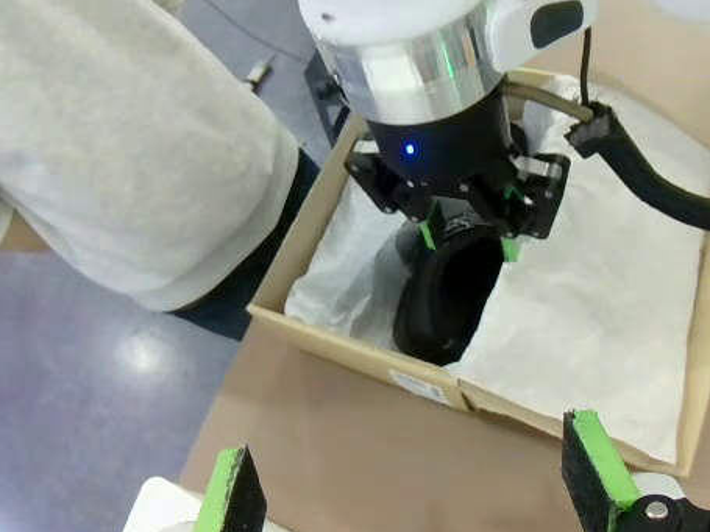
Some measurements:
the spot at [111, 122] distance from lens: 55.8 centimetres
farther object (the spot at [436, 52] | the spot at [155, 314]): The spot at [155, 314]
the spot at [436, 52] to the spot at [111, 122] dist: 45.1 centimetres
